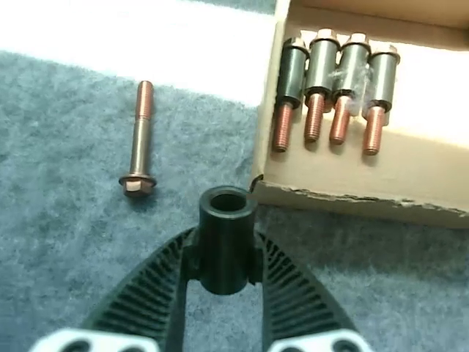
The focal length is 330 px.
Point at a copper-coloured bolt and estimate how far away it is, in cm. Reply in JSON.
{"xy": [286, 109], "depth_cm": 20.1}
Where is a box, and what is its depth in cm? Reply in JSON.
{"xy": [415, 182], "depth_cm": 20.4}
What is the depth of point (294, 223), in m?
0.193
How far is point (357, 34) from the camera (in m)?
0.211
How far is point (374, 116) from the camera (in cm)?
20.3
